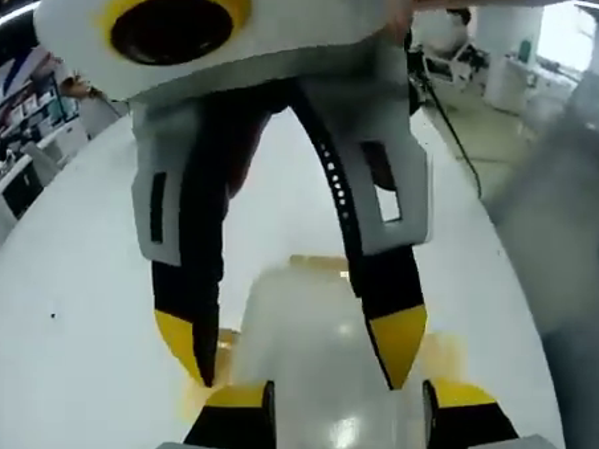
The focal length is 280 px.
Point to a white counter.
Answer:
(62,356)

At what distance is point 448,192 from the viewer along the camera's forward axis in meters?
0.342

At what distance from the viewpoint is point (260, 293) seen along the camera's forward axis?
0.259 metres

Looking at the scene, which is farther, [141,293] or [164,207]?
[141,293]

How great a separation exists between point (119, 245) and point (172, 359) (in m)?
0.216

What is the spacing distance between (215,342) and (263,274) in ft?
0.519

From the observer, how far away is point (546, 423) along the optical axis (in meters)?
0.114

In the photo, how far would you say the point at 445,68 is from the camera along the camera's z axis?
2.320 meters

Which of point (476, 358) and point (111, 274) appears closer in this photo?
point (476, 358)

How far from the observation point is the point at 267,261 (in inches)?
11.34

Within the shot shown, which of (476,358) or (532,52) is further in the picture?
(532,52)

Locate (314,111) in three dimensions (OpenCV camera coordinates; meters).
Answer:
(0.004, -0.034, 0.080)

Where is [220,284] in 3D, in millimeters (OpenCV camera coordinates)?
(-81, 58, 274)

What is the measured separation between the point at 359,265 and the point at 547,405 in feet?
0.747

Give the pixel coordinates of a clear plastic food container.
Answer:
[316,370]

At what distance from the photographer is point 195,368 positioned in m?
0.112

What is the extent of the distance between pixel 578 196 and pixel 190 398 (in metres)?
0.425

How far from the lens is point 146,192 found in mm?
95

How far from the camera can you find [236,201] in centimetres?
37.5
